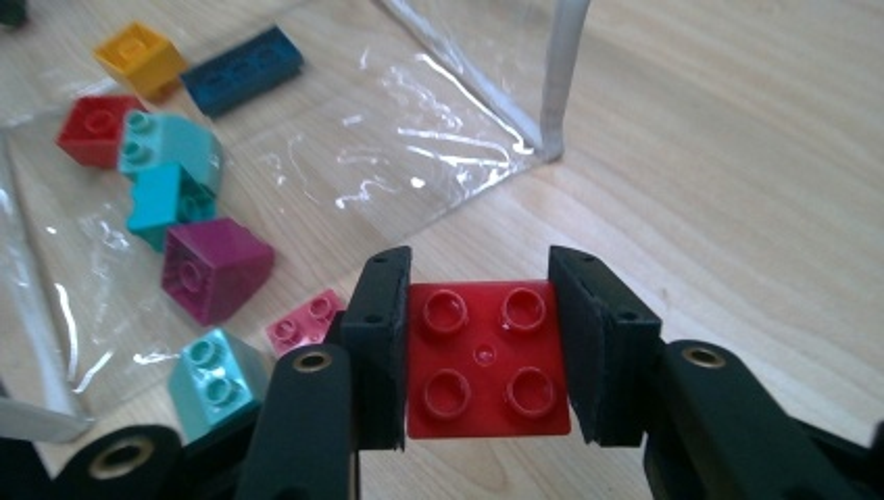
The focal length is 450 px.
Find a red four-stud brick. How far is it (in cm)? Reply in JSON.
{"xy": [486, 361], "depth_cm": 9.1}
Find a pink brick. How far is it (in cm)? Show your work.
Position in the image: (303, 319)
Edge pixels: (274, 346), (341, 304)
Apparent span = √((341 − 274)² + (346 − 304)²) = 79 px
Real span ≈ 3.1 cm
Depth = focal length × real span ÷ apparent span = 450 × 3.1 ÷ 79 = 17.7 cm
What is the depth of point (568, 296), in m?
0.089
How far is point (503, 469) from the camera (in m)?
0.164
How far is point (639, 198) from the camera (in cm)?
21.3
